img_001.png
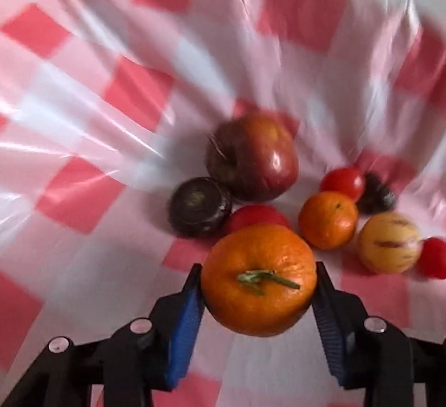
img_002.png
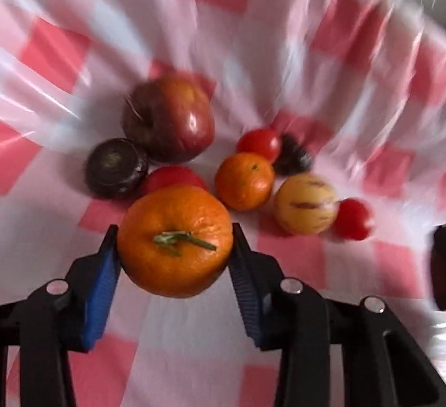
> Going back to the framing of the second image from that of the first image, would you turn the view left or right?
right
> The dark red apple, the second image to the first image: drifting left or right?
right
